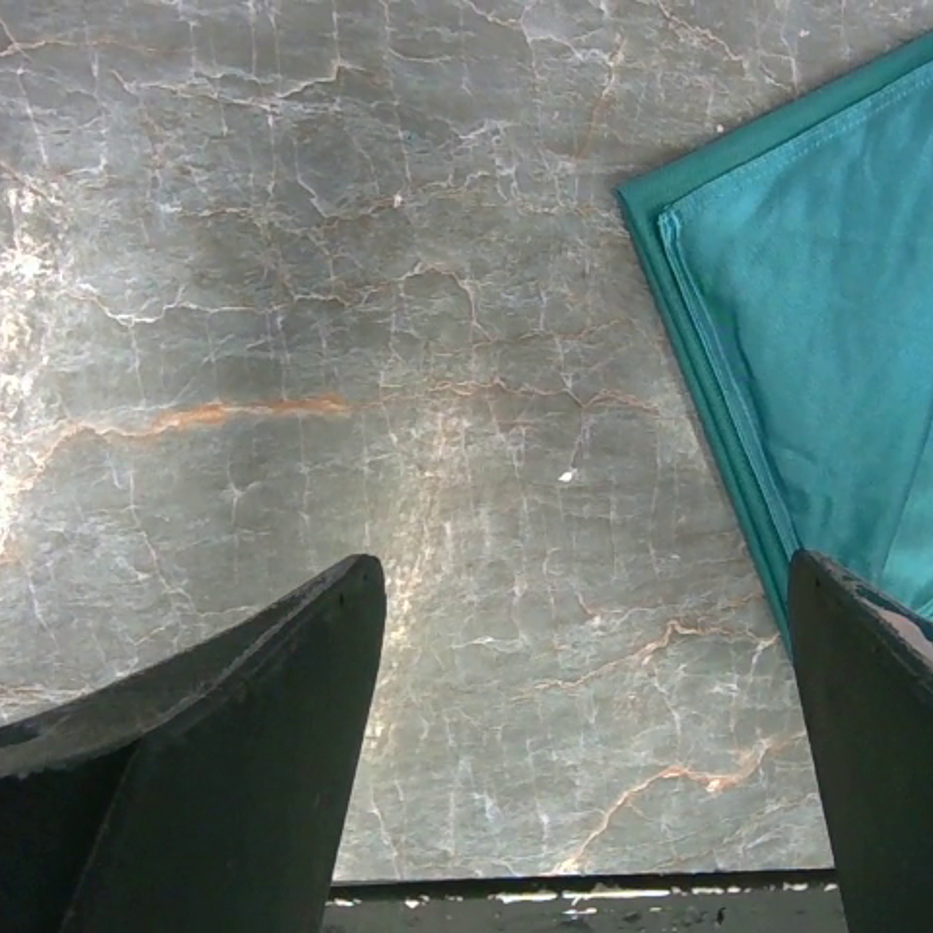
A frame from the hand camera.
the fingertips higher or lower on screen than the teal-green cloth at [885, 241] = lower
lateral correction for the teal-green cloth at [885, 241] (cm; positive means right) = +11.8
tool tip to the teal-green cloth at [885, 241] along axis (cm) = 19.7
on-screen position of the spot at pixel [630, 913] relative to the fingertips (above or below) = below
